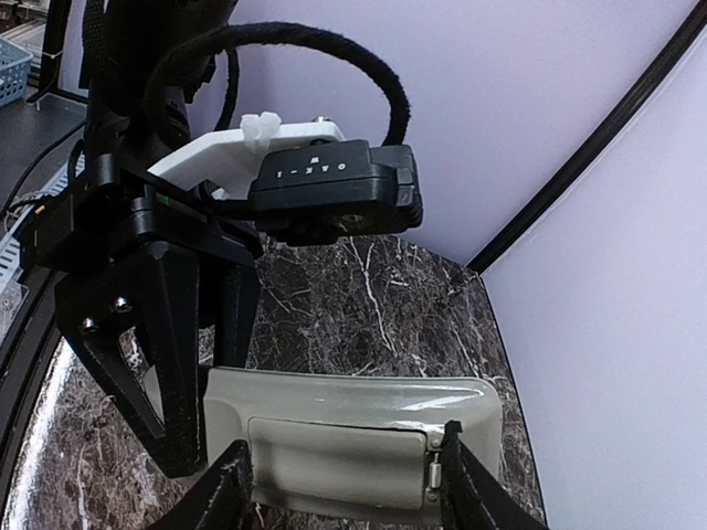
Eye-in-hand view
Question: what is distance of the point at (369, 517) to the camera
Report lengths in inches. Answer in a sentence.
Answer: The range from the camera to the point at (369, 517) is 3.9 in.

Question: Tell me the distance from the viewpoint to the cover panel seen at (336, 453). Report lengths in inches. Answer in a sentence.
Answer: Seen from the camera, the cover panel seen at (336, 453) lies at a depth of 4.0 in.

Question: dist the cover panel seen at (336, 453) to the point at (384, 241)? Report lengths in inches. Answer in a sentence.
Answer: The direct distance between the cover panel seen at (336, 453) and the point at (384, 241) works out to 25.2 in.

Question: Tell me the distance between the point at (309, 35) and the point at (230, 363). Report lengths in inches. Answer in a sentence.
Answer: The estimated distance from the point at (230, 363) to the point at (309, 35) is 4.7 in.

